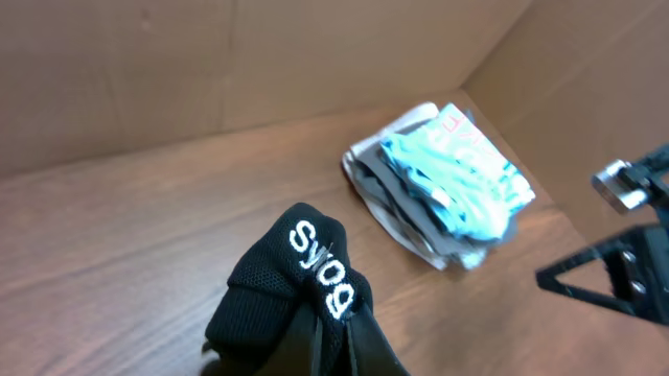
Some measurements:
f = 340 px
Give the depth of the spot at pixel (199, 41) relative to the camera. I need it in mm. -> 411 millimeters
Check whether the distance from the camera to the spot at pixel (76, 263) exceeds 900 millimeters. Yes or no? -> No
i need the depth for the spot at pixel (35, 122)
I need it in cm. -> 40.0 centimeters
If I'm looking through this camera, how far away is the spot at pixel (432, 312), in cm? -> 56.1 centimeters
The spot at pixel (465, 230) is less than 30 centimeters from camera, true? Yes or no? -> No
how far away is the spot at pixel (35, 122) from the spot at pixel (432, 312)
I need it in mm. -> 612 millimeters
